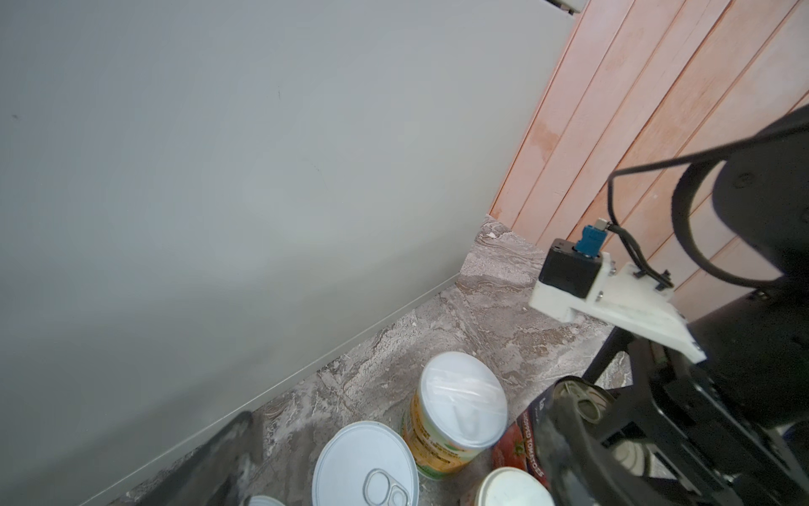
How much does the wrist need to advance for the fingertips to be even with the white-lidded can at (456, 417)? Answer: approximately 86 millimeters
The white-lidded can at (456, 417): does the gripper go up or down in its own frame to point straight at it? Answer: down
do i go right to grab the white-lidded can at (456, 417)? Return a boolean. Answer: true
